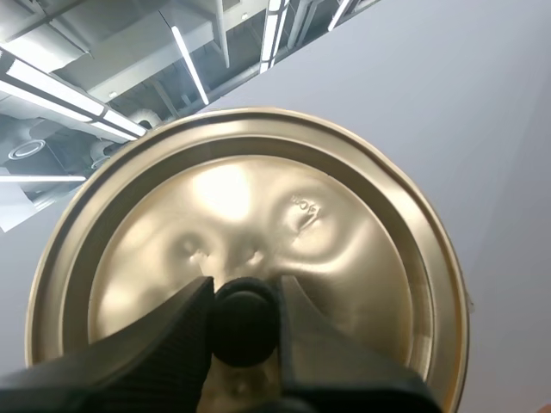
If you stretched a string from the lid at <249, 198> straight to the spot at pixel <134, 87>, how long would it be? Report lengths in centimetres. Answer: 296.9 cm
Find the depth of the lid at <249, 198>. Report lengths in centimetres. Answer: 15.1 cm
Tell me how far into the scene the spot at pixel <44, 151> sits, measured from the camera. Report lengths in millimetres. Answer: 2391 mm
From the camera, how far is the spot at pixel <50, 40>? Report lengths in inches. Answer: 80.3 in
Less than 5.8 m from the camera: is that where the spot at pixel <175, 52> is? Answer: yep
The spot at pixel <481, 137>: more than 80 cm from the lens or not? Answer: nope
